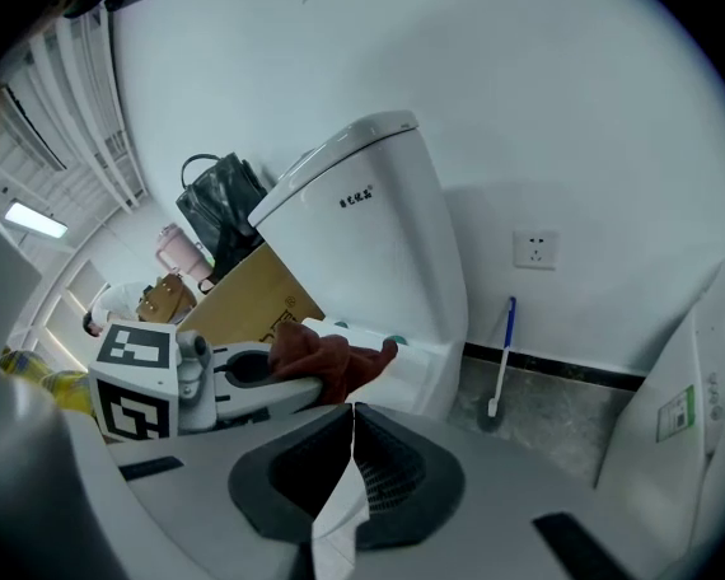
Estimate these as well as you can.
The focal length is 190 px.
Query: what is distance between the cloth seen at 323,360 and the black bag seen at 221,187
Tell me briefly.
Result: Around 0.575 metres, point to point.
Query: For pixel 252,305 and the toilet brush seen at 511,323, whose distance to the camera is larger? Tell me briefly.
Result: Pixel 252,305 is further.
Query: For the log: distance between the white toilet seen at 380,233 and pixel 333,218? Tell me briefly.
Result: roughly 0.066 metres
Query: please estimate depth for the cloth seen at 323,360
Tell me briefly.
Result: About 0.161 metres from the camera.
